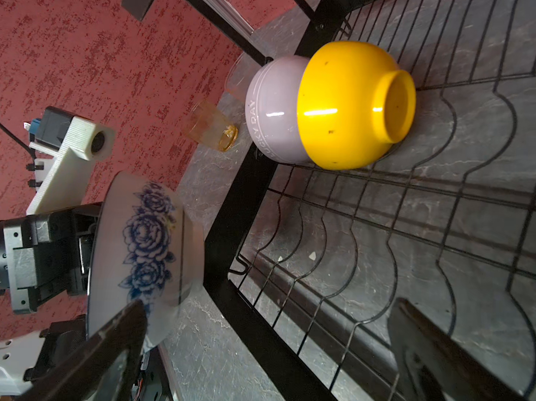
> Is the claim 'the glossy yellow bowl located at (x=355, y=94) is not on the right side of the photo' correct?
no
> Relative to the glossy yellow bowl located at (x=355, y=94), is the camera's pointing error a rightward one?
no
